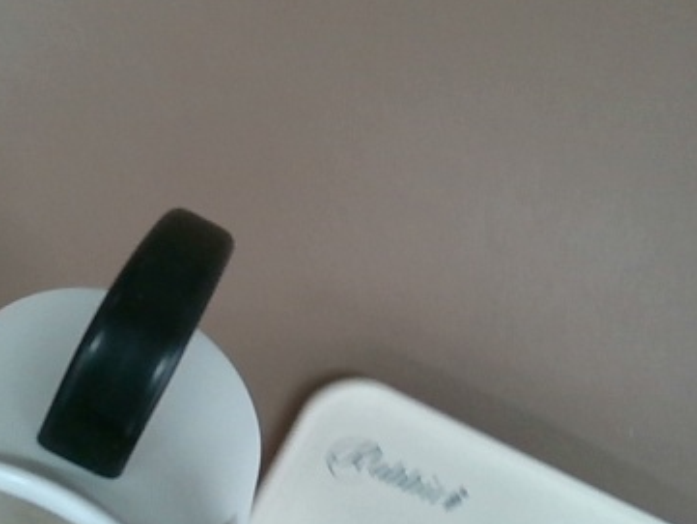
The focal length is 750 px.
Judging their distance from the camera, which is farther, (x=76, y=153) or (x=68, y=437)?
(x=76, y=153)

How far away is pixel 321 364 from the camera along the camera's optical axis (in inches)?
16.54

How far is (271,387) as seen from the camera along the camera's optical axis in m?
0.42

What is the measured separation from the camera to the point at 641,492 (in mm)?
473

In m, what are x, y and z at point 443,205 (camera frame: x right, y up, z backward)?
(0.050, 0.030, -0.421)

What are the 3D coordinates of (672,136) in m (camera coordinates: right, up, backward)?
(0.177, 0.068, -0.442)

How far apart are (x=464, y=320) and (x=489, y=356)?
0.089 feet

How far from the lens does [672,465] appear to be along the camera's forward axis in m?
0.47

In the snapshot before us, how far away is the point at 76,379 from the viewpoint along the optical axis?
107 mm

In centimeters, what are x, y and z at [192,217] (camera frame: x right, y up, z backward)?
(-2.6, 0.7, -12.4)

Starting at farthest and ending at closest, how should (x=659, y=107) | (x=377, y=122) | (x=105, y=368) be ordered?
(x=659, y=107) > (x=377, y=122) > (x=105, y=368)

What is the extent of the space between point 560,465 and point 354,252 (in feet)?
0.60

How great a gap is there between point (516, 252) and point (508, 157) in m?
0.05

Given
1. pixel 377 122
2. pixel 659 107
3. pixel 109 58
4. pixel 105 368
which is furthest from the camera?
pixel 659 107

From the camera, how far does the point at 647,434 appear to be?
468 mm

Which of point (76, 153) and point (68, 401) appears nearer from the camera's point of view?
point (68, 401)

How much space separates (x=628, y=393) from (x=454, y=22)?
237mm

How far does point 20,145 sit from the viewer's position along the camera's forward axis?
1.219ft

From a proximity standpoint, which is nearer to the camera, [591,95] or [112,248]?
[112,248]

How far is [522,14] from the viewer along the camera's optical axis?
41.5 cm

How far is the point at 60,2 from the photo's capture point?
14.46 inches

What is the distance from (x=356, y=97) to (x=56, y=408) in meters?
0.32

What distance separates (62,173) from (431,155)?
0.20m
